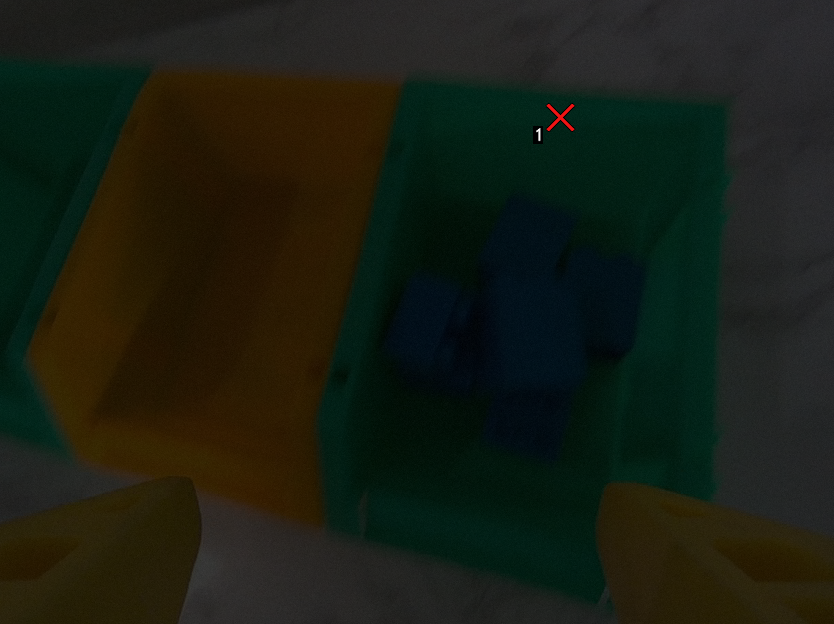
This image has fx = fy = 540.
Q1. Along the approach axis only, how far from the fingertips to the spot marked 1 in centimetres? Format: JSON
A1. {"result_cm": 14.2}

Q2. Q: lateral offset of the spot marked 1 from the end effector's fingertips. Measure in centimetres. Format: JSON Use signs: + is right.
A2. {"right_cm": 6.0}

